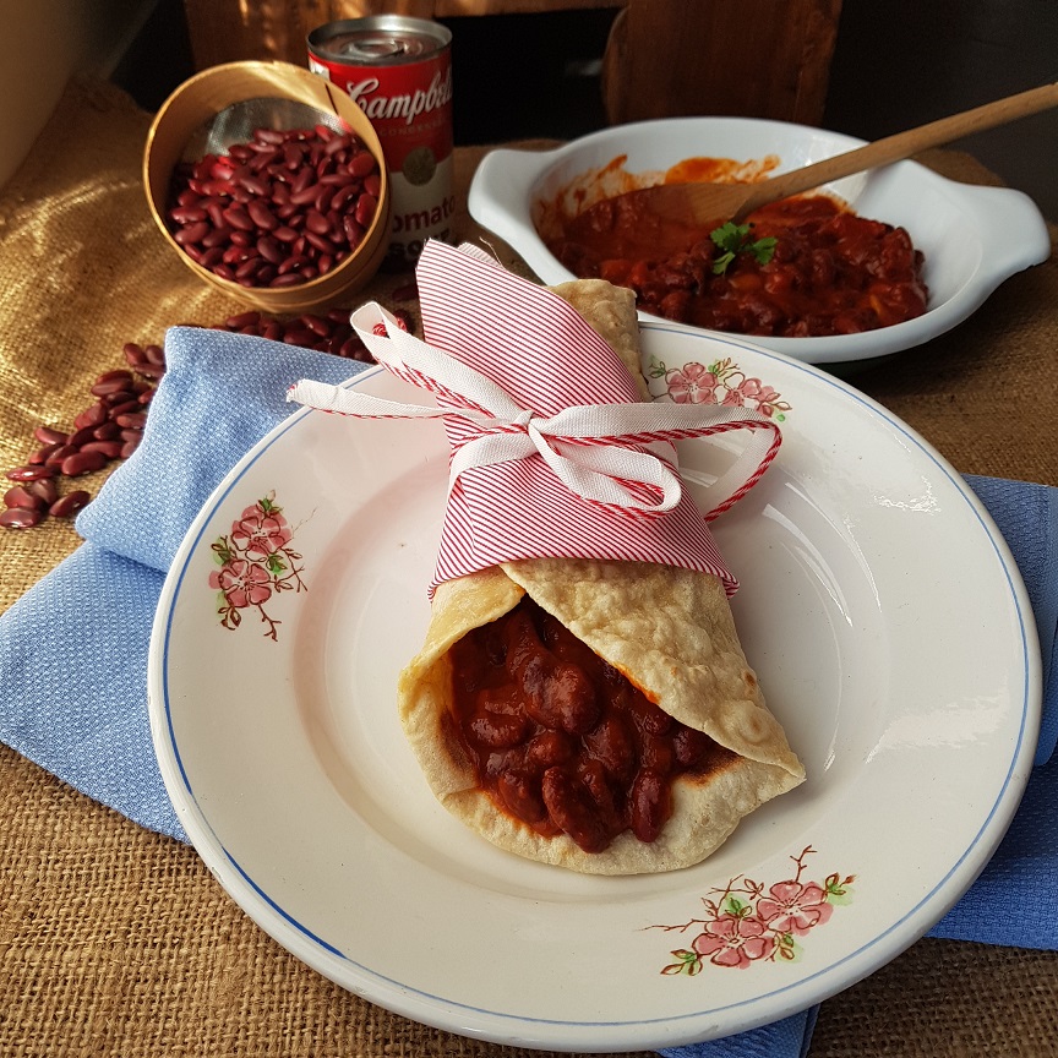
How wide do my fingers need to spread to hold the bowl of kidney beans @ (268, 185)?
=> roughly 11.4cm
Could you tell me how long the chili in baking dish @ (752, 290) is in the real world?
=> roughly 15.6cm
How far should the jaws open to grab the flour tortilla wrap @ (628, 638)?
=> roughly 10.2cm
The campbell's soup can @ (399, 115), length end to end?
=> roughly 9.8cm
